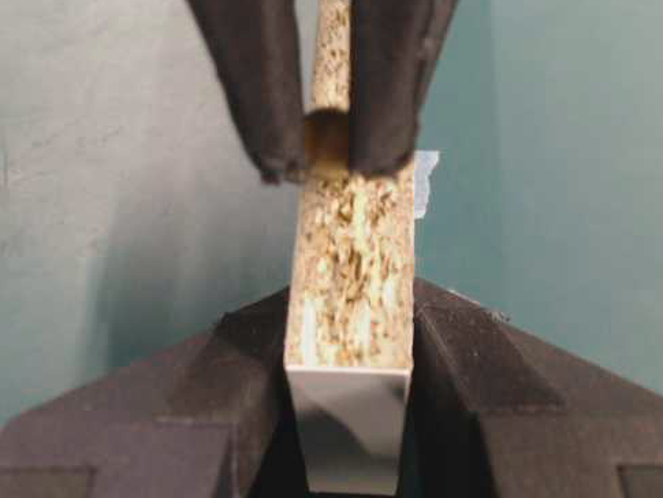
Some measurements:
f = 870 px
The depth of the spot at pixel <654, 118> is 0.189 m.
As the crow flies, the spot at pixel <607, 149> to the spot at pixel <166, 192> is 0.092 m.
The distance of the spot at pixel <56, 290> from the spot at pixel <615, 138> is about 0.118 m.
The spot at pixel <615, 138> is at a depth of 0.185 m.
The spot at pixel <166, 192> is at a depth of 0.175 m.
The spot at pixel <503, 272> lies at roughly 0.167 m from the camera.
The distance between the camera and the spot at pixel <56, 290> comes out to 0.163 m.
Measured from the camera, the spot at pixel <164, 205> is 0.174 m away.
